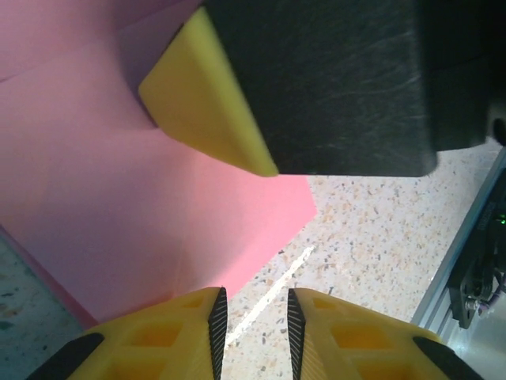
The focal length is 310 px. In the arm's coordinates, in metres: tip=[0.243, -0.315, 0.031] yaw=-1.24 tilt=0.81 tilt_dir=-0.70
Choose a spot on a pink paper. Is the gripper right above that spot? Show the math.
Pink paper: pixel (130, 221)
Where the gripper would land: (219, 283)
Error right in the image ≈ -0.030 m
Error up in the image ≈ 0.025 m
Image right, in the arm's axes = (cos(yaw), sin(yaw)) = (cos(-1.24), sin(-1.24)) = (0.325, -0.946)
Image up, in the arm's axes = (-sin(yaw), cos(yaw)) = (0.946, 0.325)
Move = error right × image right + error up × image up = -0.030 × (0.325, -0.946) + 0.025 × (0.946, 0.325) = (0.014, 0.037) m
Goal = tip + move = (0.243, -0.315) + (0.014, 0.037) = (0.257, -0.278) m
Distance to move = √(0.014² + 0.037²) = 0.040 m
Lined up (within 0.02 m)? 0.040 ≥ 0.02, so no
